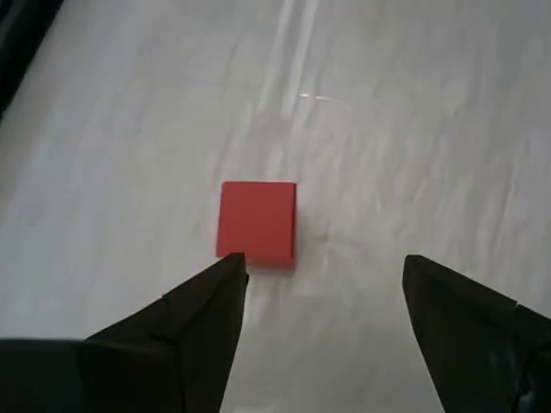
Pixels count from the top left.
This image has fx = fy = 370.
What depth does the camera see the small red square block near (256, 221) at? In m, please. 0.141 meters
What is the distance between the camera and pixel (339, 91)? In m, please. 0.191 meters
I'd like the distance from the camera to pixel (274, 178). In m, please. 0.178 meters
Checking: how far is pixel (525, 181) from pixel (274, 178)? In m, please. 0.118 meters
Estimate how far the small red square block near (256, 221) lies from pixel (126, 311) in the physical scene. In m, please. 0.075 meters
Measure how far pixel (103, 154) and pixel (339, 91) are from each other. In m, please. 0.123 meters
